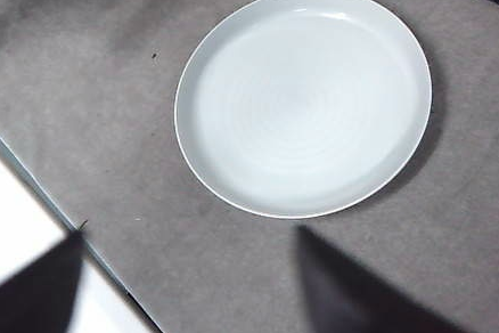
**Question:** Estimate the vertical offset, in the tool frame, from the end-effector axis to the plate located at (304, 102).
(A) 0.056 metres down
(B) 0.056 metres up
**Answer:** A

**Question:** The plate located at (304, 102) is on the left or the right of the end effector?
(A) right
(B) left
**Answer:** A

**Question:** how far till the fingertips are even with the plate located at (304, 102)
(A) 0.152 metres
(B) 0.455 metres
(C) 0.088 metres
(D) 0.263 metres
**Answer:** D

